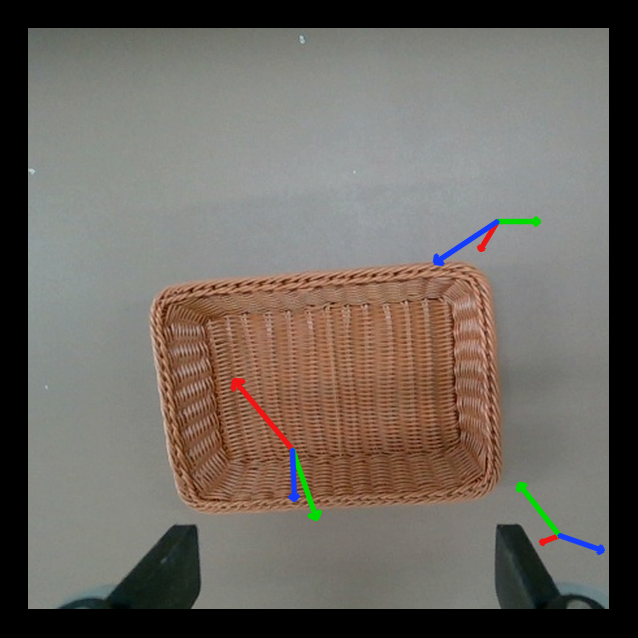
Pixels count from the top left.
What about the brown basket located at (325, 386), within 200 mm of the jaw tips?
no
